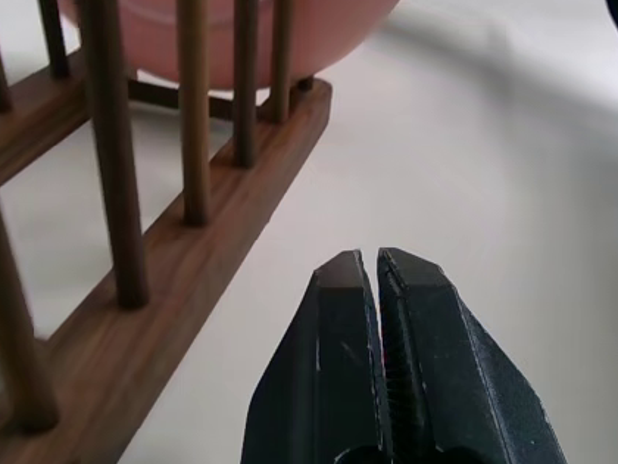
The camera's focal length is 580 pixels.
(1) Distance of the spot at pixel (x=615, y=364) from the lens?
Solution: around 17.3 centimeters
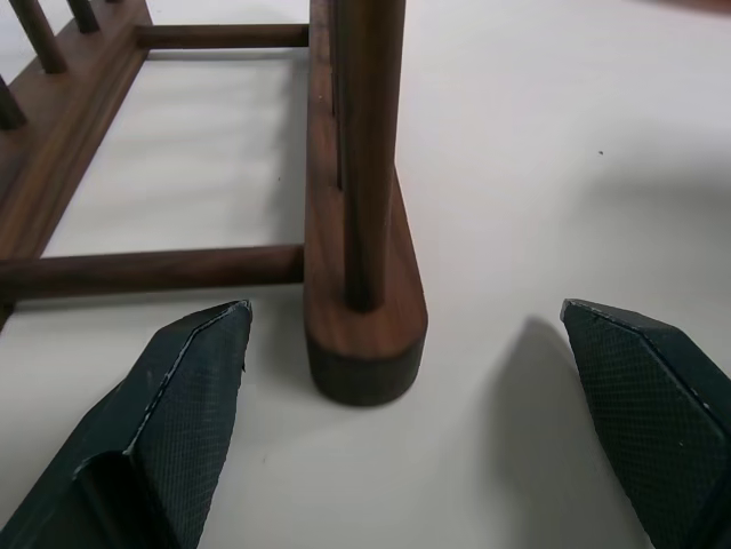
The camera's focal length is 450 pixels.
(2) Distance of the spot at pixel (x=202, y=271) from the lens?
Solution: around 10.4 centimeters
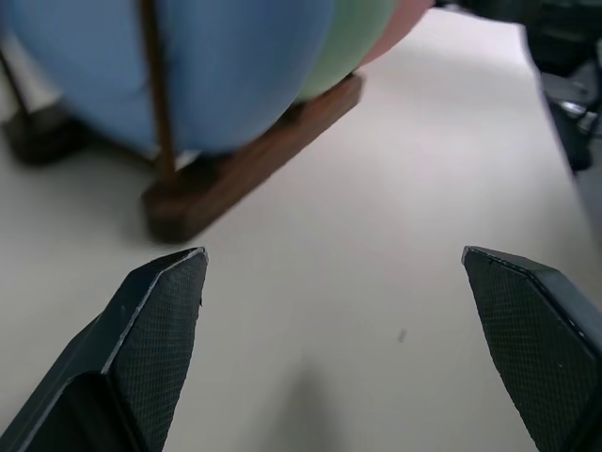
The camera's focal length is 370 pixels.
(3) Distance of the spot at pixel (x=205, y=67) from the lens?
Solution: around 12.0 centimeters
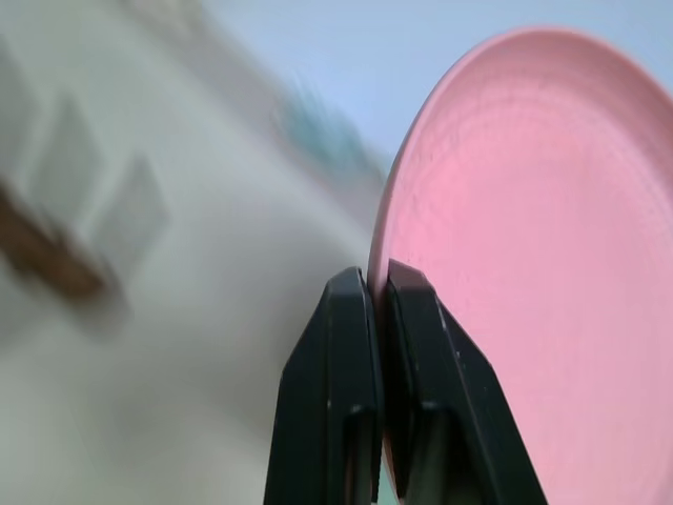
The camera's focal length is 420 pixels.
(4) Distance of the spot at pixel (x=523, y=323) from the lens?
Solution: around 13.2 centimeters
